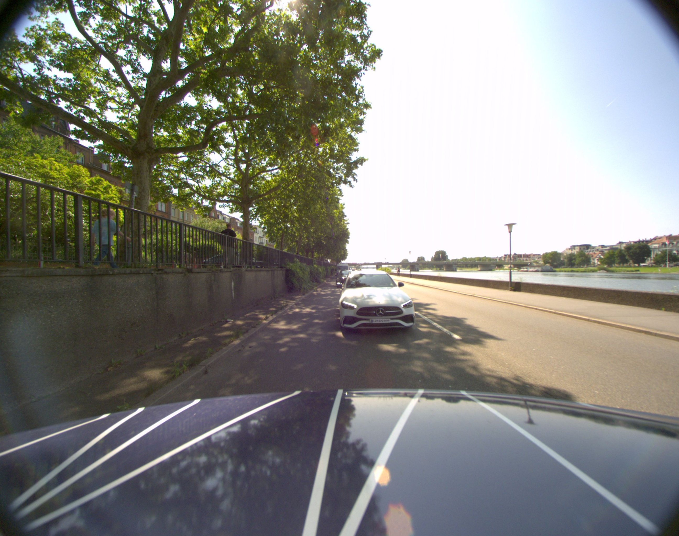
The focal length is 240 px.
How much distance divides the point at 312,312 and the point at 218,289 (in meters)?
3.55

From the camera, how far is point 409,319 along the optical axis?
229 inches

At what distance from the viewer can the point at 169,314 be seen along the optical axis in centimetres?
463

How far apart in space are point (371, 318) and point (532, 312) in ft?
22.8

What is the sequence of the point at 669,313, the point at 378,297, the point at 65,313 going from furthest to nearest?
the point at 669,313 > the point at 378,297 > the point at 65,313

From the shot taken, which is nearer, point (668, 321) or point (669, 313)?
point (668, 321)

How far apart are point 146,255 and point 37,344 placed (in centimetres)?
203

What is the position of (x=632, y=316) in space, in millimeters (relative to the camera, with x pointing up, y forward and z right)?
(-1403, 7366, 9018)

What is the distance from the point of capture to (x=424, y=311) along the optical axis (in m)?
8.95

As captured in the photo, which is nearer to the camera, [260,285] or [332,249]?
[260,285]

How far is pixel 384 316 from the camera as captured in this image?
5.55 m

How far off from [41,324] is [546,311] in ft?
40.3

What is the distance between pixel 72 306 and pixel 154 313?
132 centimetres

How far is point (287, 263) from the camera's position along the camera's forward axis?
48.8ft

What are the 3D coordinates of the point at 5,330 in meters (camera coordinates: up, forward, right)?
(-0.60, 2.40, -3.37)

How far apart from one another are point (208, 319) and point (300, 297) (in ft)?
23.9

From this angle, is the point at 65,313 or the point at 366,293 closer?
the point at 65,313

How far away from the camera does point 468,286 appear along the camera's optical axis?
59.9ft

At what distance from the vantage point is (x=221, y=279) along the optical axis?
663cm

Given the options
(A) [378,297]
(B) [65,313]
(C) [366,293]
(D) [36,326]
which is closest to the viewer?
(D) [36,326]

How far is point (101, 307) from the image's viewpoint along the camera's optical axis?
3.33m

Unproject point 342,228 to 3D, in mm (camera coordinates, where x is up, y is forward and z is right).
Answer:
(9427, 53276, 314)

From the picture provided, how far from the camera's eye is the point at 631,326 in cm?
632
